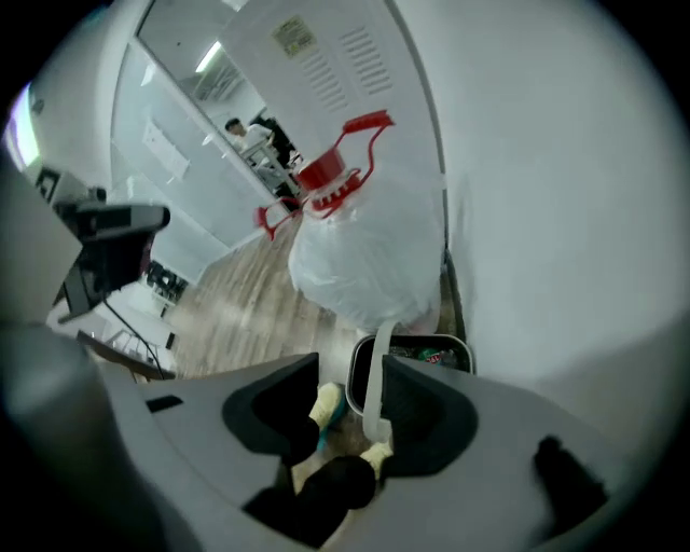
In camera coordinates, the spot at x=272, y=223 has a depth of 154.0 cm.
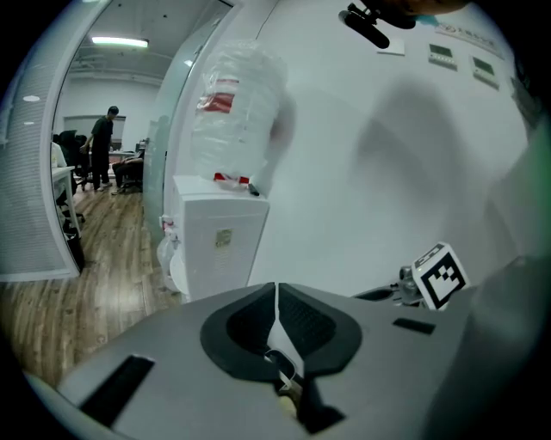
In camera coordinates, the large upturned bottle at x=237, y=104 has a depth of 26.0 cm.
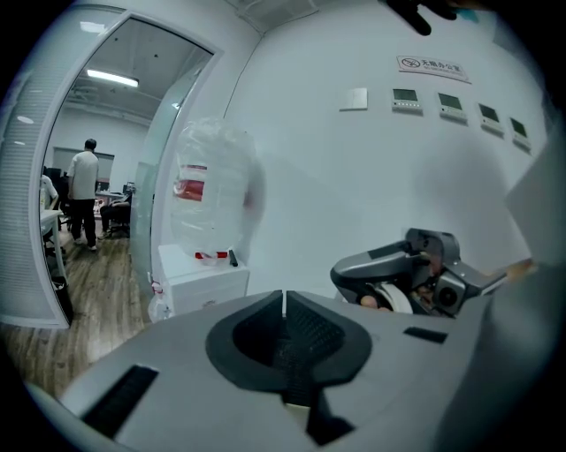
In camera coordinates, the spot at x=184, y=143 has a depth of 29.8 cm.
